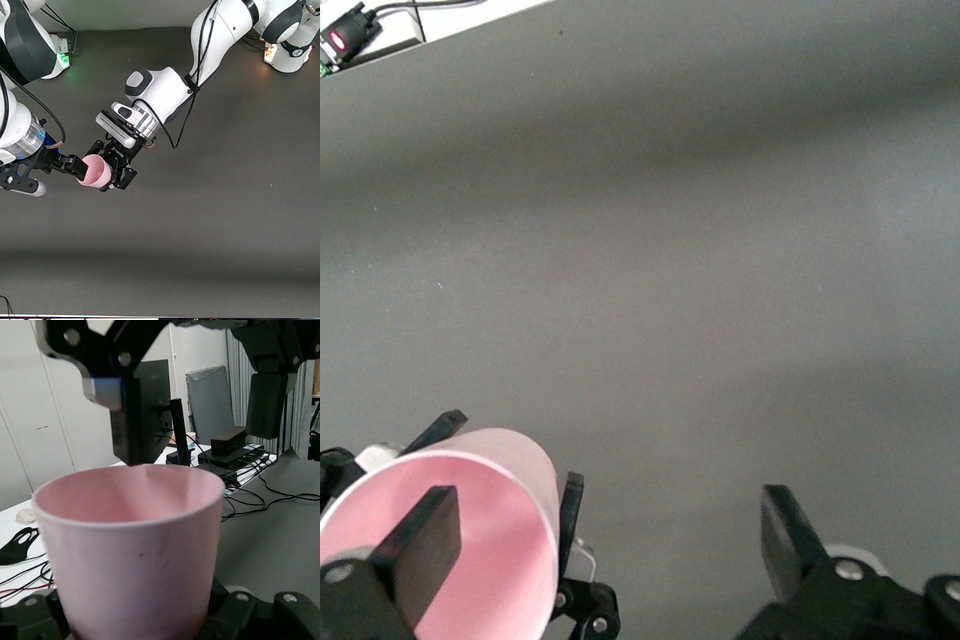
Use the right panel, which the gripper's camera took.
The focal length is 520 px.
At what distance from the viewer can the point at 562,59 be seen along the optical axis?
1.699 feet

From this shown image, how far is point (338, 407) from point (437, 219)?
0.246 meters

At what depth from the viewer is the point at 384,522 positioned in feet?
0.606

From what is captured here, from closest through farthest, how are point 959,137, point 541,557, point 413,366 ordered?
point 541,557 → point 959,137 → point 413,366

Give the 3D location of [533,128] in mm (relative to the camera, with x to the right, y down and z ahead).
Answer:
(-109, -196, 527)

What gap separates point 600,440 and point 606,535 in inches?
4.15

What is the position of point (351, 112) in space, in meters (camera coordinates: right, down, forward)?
(-0.311, -0.223, 0.548)

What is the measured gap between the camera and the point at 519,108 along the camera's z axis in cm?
52.7

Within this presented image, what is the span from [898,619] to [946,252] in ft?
1.572

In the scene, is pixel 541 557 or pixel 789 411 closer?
pixel 541 557

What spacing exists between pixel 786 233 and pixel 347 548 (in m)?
0.445

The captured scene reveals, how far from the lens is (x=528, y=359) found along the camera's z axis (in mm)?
549

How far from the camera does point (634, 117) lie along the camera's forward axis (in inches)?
20.27

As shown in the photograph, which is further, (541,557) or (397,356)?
(397,356)

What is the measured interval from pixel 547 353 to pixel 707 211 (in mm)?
221

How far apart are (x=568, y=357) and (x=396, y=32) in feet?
1.294

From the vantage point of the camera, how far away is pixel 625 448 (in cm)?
54.4

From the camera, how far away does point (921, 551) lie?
1.699 ft

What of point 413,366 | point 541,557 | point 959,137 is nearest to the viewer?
point 541,557

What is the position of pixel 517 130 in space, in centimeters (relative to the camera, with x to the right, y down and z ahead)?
(-12.7, -19.6, 52.9)

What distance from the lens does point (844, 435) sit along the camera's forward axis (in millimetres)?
517

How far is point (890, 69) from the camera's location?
484 millimetres

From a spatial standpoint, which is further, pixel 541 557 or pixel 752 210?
pixel 752 210
